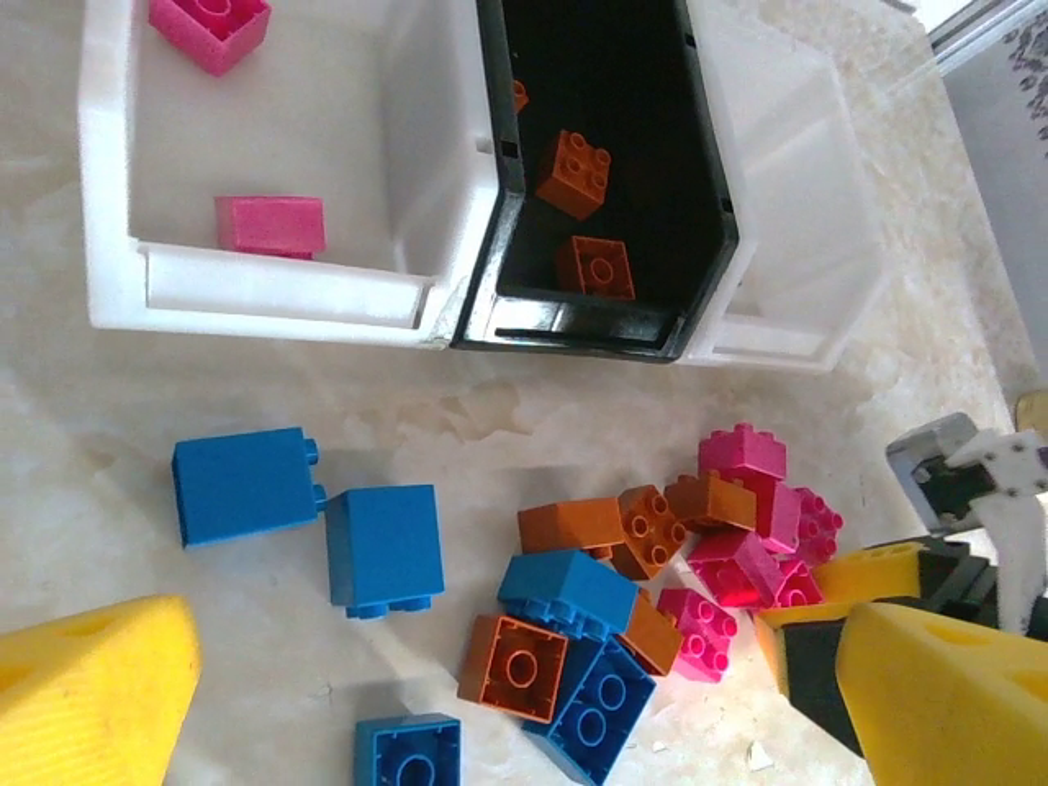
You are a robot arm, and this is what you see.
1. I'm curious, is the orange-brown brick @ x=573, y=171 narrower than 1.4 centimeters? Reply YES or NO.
NO
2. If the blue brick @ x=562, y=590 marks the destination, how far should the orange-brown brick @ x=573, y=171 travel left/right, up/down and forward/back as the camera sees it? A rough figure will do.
left: 1 centimeter, then down: 18 centimeters, then back: 9 centimeters
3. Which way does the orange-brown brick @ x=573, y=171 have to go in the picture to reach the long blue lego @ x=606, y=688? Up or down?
down
